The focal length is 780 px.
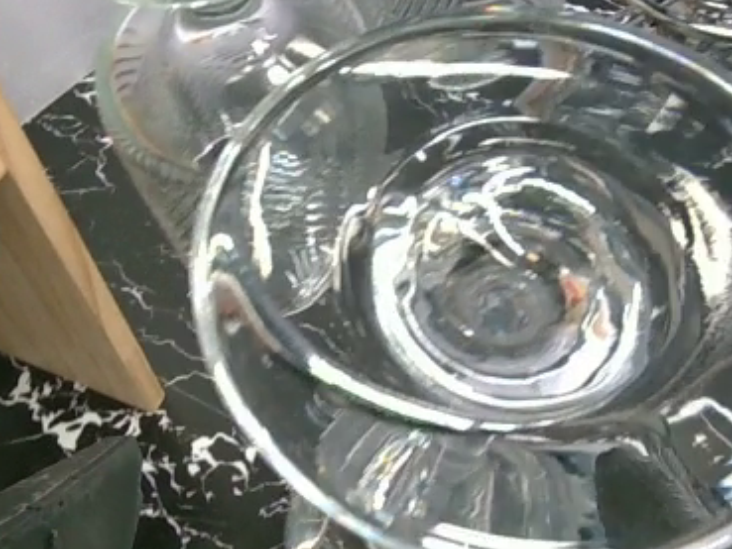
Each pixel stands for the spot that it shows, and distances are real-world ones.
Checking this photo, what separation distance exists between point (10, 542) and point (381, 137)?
0.07 m

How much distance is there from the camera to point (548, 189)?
9.8cm

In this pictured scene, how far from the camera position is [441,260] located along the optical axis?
9.4cm

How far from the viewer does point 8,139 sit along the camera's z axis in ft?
1.00

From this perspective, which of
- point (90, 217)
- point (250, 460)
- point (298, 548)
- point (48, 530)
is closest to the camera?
point (48, 530)

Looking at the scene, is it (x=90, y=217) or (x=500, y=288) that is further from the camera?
(x=90, y=217)

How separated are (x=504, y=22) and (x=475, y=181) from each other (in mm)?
20

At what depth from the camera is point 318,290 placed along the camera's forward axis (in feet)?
0.28

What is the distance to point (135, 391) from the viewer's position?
1.467ft

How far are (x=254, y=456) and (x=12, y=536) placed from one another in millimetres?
359

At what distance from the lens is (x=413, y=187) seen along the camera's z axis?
0.10 m

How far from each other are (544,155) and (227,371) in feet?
0.16

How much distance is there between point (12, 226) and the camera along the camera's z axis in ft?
1.13

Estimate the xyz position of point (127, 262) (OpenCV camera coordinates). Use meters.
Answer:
(-0.165, -0.008, 0.541)

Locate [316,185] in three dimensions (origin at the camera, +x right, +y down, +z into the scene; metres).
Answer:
(-0.006, -0.011, 0.095)

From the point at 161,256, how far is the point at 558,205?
475mm

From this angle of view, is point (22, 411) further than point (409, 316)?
Yes

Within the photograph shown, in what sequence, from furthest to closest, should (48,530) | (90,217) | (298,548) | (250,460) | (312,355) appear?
(90,217)
(250,460)
(298,548)
(48,530)
(312,355)

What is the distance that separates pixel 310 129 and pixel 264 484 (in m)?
0.36

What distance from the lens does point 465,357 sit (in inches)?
3.37

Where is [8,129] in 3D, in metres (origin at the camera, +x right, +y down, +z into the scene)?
(-0.137, -0.055, 0.302)

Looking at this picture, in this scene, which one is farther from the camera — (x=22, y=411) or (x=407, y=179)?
(x=22, y=411)

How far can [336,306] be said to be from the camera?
0.283ft
